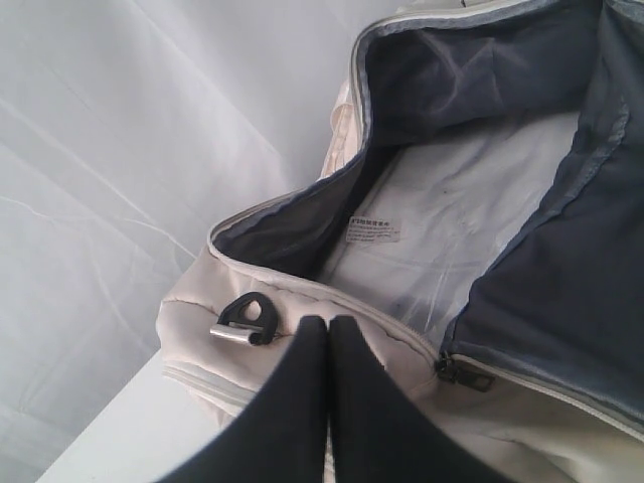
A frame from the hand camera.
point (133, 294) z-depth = 76 centimeters
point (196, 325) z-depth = 31 centimeters
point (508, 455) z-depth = 21 centimeters
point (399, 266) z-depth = 42 centimeters
